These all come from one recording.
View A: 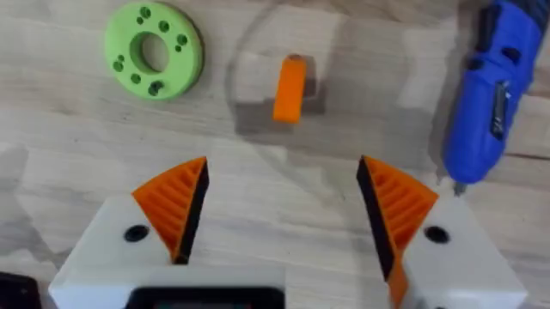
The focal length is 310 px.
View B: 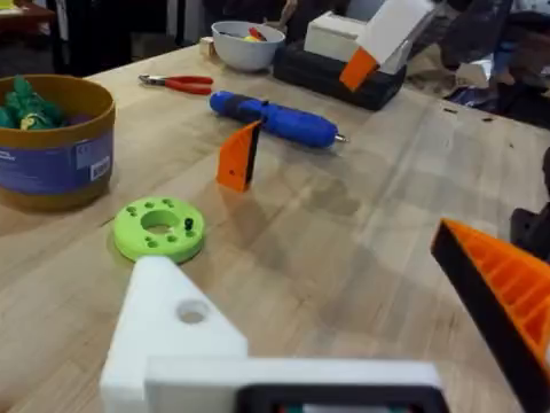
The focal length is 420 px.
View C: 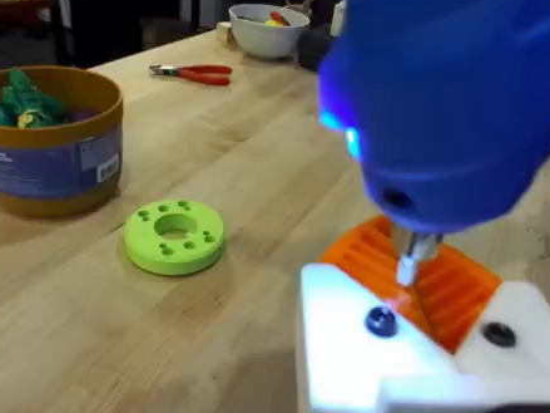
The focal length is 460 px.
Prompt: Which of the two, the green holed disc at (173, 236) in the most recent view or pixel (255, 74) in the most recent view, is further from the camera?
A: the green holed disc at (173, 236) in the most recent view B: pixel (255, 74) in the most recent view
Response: B

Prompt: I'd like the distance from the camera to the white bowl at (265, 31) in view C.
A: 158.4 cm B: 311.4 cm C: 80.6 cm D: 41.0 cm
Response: C

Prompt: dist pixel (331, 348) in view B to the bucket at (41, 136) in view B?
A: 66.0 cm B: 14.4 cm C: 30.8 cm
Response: C

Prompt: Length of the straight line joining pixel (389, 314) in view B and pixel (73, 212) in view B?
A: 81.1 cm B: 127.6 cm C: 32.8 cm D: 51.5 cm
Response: C

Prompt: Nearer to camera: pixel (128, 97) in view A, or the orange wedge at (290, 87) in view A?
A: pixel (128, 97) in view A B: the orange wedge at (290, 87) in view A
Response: B

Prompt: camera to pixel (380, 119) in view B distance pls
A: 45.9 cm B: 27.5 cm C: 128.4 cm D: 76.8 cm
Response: D

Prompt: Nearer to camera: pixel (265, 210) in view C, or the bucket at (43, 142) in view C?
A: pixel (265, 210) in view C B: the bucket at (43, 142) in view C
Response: B

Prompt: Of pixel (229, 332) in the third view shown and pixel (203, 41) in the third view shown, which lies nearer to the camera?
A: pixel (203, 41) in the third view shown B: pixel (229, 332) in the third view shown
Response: B

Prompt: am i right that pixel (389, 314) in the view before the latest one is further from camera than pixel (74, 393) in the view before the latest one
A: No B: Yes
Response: B

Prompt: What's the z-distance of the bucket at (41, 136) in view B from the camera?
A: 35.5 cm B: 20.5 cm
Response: A

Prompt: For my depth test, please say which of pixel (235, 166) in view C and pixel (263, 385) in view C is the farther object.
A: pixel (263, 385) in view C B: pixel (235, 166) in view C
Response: B

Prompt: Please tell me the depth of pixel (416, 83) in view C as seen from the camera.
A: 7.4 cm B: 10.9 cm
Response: A

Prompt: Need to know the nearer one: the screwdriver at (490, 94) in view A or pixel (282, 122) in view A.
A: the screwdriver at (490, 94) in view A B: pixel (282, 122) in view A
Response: A

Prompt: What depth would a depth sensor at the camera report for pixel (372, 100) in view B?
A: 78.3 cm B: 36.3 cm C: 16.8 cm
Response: A

